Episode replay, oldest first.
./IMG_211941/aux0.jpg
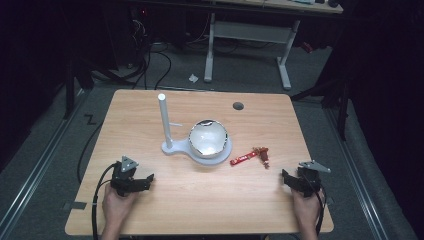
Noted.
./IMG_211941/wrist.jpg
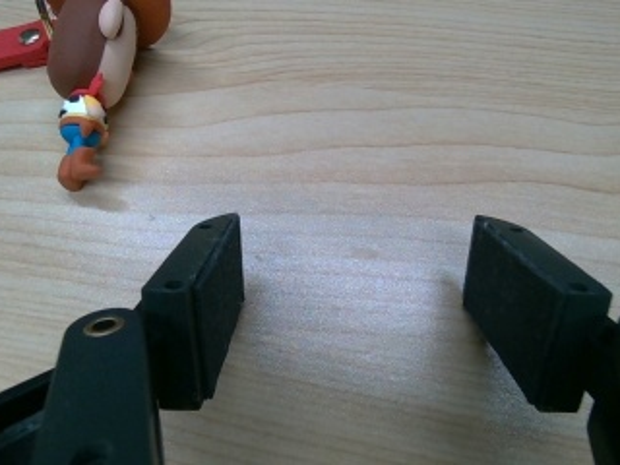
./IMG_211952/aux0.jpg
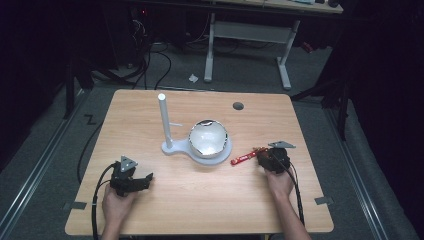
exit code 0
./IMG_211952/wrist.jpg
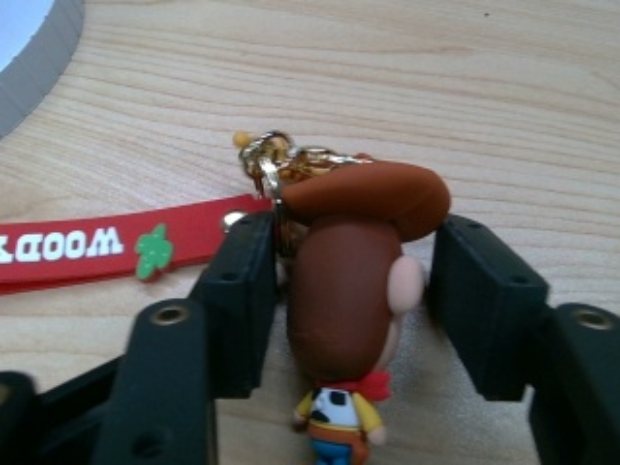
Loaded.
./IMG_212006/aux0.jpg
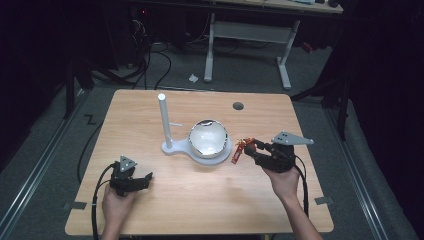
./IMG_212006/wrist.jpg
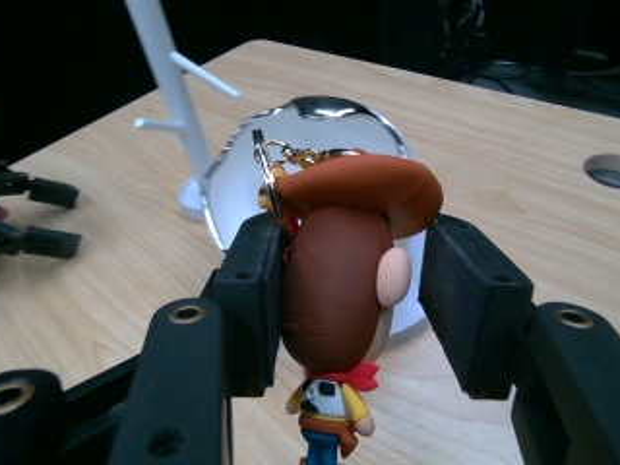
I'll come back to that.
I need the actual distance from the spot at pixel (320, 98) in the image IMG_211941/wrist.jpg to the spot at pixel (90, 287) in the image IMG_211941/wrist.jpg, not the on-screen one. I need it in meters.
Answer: Going straight from the spot at pixel (320, 98) in the image IMG_211941/wrist.jpg to the spot at pixel (90, 287) in the image IMG_211941/wrist.jpg covers 0.092 m.
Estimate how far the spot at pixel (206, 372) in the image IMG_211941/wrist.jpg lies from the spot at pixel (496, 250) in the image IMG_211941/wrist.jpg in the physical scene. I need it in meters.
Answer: From the spot at pixel (496, 250) in the image IMG_211941/wrist.jpg to the spot at pixel (206, 372) in the image IMG_211941/wrist.jpg it is 0.059 m.
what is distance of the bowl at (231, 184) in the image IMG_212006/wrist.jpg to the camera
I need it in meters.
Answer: The bowl at (231, 184) in the image IMG_212006/wrist.jpg lies at roughly 0.292 m from the camera.
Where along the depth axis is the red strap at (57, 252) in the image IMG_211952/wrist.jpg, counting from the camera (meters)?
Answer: In camera coordinates, the red strap at (57, 252) in the image IMG_211952/wrist.jpg has a depth of 0.111 m.
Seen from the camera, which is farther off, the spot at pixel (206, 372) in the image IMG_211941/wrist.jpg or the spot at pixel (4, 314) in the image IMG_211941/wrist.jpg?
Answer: Of the spot at pixel (206, 372) in the image IMG_211941/wrist.jpg and the spot at pixel (4, 314) in the image IMG_211941/wrist.jpg, the one with the larger depth is the spot at pixel (4, 314) in the image IMG_211941/wrist.jpg.
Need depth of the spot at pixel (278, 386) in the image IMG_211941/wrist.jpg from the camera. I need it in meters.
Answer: The spot at pixel (278, 386) in the image IMG_211941/wrist.jpg has a depth from the camera of 0.098 m.
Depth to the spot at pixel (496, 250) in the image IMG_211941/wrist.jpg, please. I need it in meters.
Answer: From where the picture was taken, the spot at pixel (496, 250) in the image IMG_211941/wrist.jpg is about 0.082 m away.
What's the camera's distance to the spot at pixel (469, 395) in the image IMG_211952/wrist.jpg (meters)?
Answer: The spot at pixel (469, 395) in the image IMG_211952/wrist.jpg lies at roughly 0.098 m from the camera.
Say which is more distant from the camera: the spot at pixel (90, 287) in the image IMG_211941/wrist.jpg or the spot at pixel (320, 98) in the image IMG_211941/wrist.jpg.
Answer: Of the spot at pixel (90, 287) in the image IMG_211941/wrist.jpg and the spot at pixel (320, 98) in the image IMG_211941/wrist.jpg, the more remote from the camera is the spot at pixel (320, 98) in the image IMG_211941/wrist.jpg.
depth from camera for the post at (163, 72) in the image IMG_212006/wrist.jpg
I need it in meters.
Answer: The camera sees the post at (163, 72) in the image IMG_212006/wrist.jpg at a depth of 0.304 m.
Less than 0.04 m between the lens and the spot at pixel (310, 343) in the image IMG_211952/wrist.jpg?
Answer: No
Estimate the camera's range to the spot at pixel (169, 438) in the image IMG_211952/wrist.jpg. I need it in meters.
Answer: Measured from the camera, the spot at pixel (169, 438) in the image IMG_211952/wrist.jpg is 0.046 m away.
